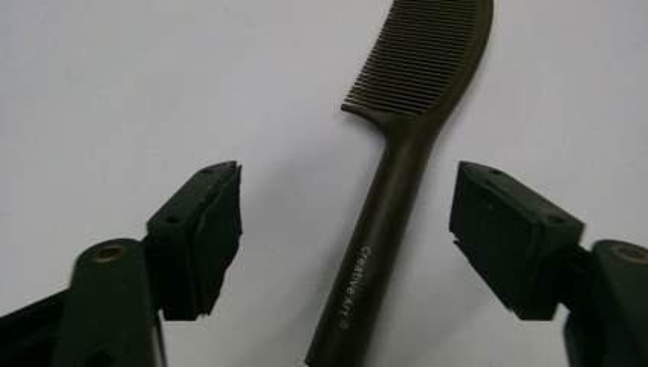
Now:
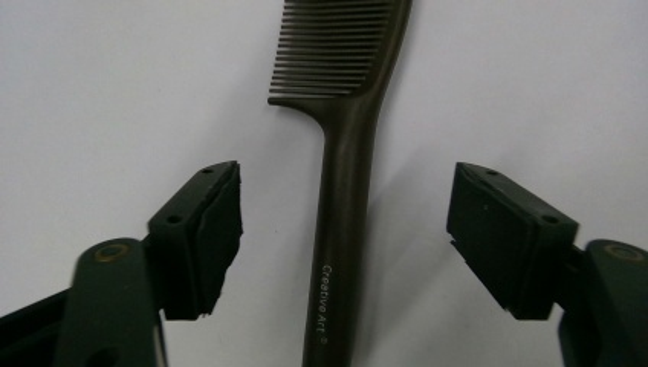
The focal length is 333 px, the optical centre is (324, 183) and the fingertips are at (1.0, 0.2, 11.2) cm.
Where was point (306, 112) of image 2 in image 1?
[373, 122]
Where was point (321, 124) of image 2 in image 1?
[385, 134]
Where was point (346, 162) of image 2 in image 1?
[400, 169]
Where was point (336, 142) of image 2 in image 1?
[395, 151]
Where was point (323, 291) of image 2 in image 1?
[356, 272]
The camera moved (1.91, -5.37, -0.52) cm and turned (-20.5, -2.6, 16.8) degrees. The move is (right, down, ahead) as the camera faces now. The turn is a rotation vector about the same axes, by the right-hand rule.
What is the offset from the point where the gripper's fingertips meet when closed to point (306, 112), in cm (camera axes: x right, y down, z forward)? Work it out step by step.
In image 1: (373, 122)
Lens distortion: small
Corrected for the turn = (373, 122) rotated by (20.5, 2.6, -16.8) degrees = (355, -32)
Disparity in y = -32 − 112 = -144 px
Pixels from centre = -32 − 183 = -215 px
Depth = (focal length × move down − pixels from centre × move ahead) / disparity = (333 × (-5.37) − (-215) × (-0.52)) / (-144) = (-1788.21 − 111.8) / (-144) = -1900.01 / (-144) = 13.2 cm
Right of the camera = (x − centre x) × depth / focal length = (306 − 324) × 13.2 / 333 = -0.7 cm
Down from the camera = (y − centre y) × depth / focal length = (112 − 183) × 13.2 / 333 = -2.8 cm
Offset = (right, down, depth) − fingertips = (-0.7, -2.8, 13.2) − (1.0, 0.2, 11.2) = (-1.7, -3.0, 2.0) cm
Between the fingers? no
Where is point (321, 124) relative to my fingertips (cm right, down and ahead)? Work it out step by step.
In image 1: (385, 134)
Lens distortion: small
Corrected for the turn = (385, 134) rotated by (20.5, 2.6, -16.8) degrees = (372, -22)
Disparity in y = -22 − 124 = -146 px
Pixels from centre = -22 − 183 = -205 px
Depth = (focal length × move down − pixels from centre × move ahead) / disparity = (333 × (-5.37) − (-205) × (-0.52)) / (-146) = (-1788.21 − 106.6) / (-146) = -1894.81 / (-146) = 13.0 cm
Right of the camera = (x − centre x) × depth / focal length = (321 − 324) × 13.0 / 333 = -0.1 cm
Down from the camera = (y − centre y) × depth / focal length = (124 − 183) × 13.0 / 333 = -2.3 cm
Offset = (right, down, depth) − fingertips = (-0.1, -2.3, 13.0) − (1.0, 0.2, 11.2) = (-1.1, -2.5, 1.8) cm
Between the fingers? no
